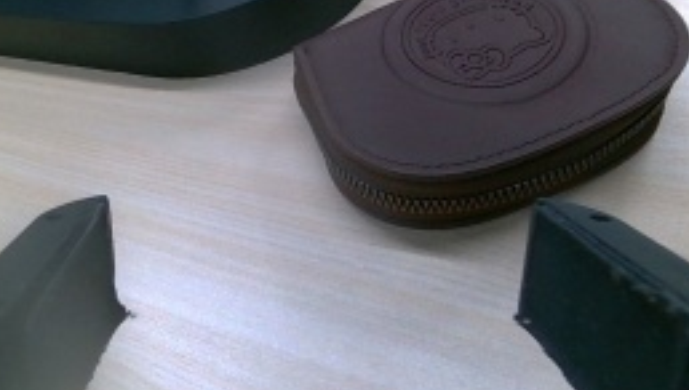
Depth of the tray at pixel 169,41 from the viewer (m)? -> 0.224
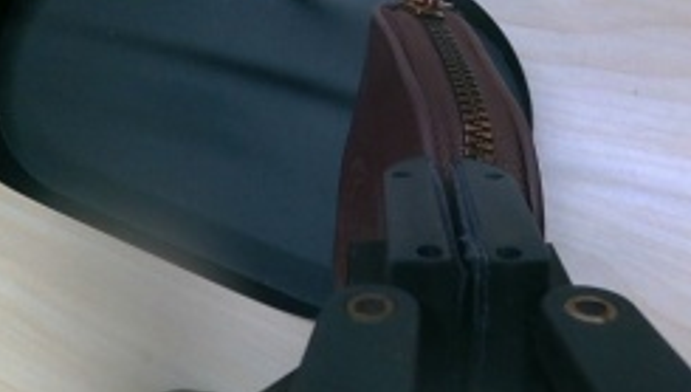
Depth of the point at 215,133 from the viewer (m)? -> 0.300
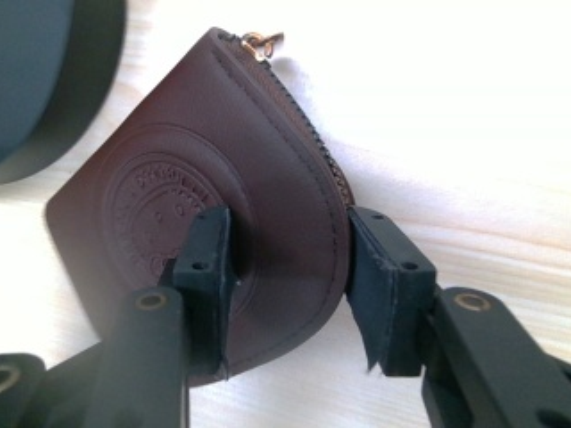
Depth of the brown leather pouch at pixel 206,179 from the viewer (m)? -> 0.097
